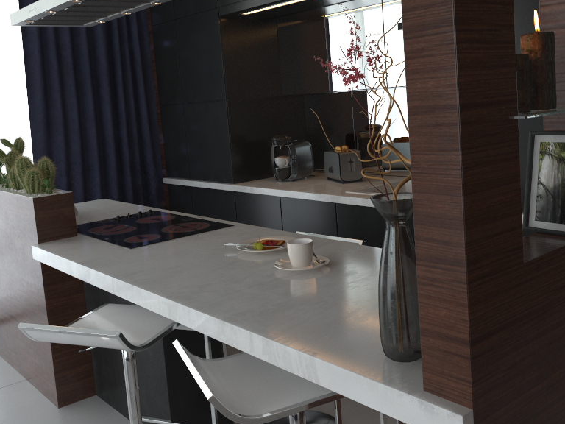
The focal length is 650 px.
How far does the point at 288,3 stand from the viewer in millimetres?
3800

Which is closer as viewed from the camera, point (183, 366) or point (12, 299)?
point (183, 366)

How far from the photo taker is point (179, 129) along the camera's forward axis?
481 cm

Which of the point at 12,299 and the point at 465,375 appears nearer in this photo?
the point at 465,375

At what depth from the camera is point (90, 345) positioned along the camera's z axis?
194 centimetres

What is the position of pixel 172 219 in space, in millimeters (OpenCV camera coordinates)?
(-536, 36, 3193)

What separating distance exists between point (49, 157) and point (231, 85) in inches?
55.2

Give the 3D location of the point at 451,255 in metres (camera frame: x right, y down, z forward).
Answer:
(0.29, 0.07, 1.11)

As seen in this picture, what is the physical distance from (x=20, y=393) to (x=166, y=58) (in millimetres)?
2574

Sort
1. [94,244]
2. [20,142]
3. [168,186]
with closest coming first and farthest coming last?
[94,244]
[20,142]
[168,186]

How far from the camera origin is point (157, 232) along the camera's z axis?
2.89m

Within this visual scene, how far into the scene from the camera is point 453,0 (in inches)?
40.0

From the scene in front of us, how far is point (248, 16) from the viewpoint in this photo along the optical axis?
169 inches

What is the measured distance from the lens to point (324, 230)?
3.72 metres

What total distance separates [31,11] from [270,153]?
188cm

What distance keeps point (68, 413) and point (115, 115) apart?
99.7 inches

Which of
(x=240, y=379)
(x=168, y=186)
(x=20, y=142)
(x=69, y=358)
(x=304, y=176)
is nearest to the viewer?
(x=240, y=379)

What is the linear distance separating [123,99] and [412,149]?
402 centimetres

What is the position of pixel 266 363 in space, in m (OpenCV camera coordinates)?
(-0.04, 0.39, 1.72)

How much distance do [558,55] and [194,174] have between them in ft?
11.8

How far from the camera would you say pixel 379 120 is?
414 centimetres

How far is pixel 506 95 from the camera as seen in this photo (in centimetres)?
113
